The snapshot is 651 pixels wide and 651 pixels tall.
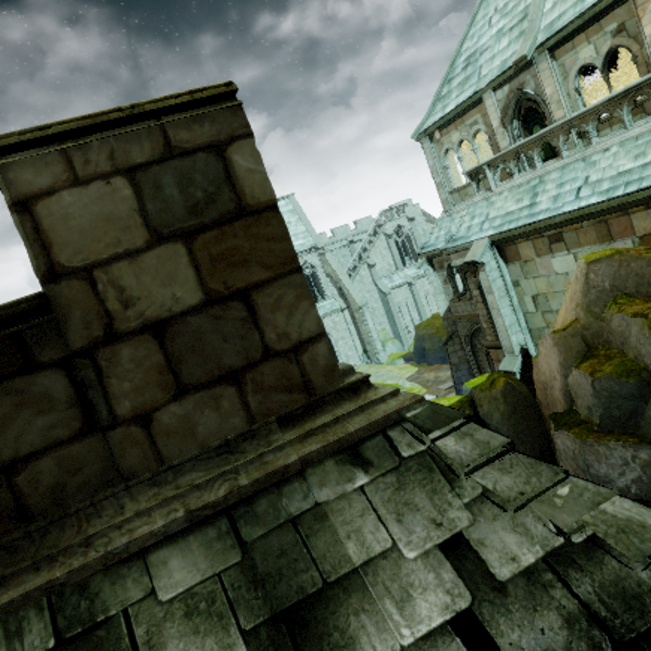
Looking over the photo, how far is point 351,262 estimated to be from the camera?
165ft

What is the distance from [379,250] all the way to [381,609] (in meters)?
50.8

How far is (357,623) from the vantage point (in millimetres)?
2145

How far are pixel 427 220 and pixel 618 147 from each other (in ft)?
147

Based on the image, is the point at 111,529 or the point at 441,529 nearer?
the point at 111,529

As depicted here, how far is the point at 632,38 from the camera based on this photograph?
15190 mm

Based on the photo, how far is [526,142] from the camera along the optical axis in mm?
16619

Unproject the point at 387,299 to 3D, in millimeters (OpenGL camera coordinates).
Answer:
(6095, 2768, -50323)

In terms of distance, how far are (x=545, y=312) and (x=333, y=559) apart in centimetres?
1695

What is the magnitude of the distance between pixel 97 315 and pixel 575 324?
12.8 m

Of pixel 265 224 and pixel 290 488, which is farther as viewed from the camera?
pixel 265 224

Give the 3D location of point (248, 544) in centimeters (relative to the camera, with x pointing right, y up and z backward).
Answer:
(-38, -105, -228)

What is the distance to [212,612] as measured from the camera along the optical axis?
2.10 meters

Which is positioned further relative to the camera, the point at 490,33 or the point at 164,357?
the point at 490,33

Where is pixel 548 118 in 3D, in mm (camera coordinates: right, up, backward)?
(7896, 7474, -18224)

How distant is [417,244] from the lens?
5319 cm

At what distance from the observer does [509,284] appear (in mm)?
18217

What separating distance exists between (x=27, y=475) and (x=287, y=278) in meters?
1.69

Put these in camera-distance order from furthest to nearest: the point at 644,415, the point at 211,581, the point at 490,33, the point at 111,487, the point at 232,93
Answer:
the point at 490,33 → the point at 644,415 → the point at 232,93 → the point at 111,487 → the point at 211,581

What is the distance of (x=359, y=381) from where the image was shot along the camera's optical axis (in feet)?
9.46

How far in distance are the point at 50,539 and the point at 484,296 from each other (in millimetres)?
19343

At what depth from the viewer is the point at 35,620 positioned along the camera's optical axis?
6.45 ft

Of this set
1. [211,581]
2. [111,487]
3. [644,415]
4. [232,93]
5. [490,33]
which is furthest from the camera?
[490,33]
